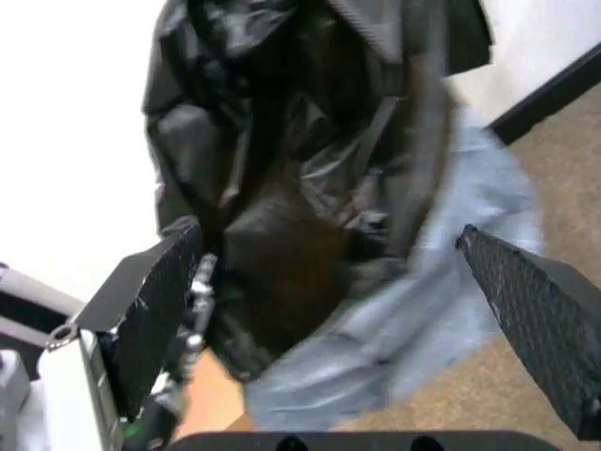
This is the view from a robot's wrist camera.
### Tell which is farther away: the spot at [147, 236] or the spot at [465, 46]. Reply in plain English.
The spot at [147, 236] is the more distant one.

### Camera-to-spot at [146, 173] range? Reply in plain English.
551mm.

### What is the distance between the spot at [147, 236] and the spot at [146, 173], measured point to point? Reply in plain English.
Looks like 135mm.

